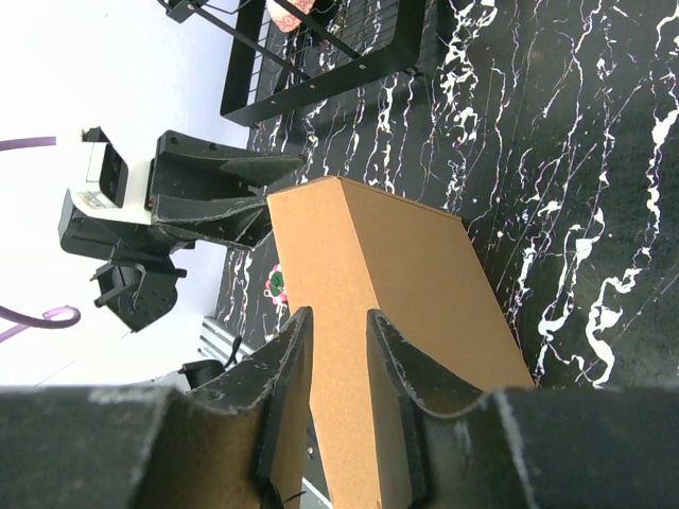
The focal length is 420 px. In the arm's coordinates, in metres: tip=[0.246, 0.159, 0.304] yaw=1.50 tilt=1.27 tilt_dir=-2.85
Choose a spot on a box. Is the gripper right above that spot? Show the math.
Box: at (362, 248)
Going straight down, the gripper lands at: (608, 336)
Gap right in the image ≈ -0.092 m
Gap up in the image ≈ 0.060 m
Image right, in the arm's axes = (cos(yaw), sin(yaw)) = (cos(1.50), sin(1.50)) = (0.071, 0.997)
Image up, in the arm's axes = (-sin(yaw), cos(yaw)) = (-0.997, 0.071)
Move = gap right · image right + gap up · image up = -0.092 · (0.071, 0.997) + 0.060 · (-0.997, 0.071) = (-0.066, -0.087) m
Goal = tip + move = (0.246, 0.159) + (-0.066, -0.087) = (0.180, 0.072) m
Length of the move = √((-0.066)² + (-0.087)²) = 0.109 m
Lined up (within 0.02 m)? 0.109 ≥ 0.02, so no
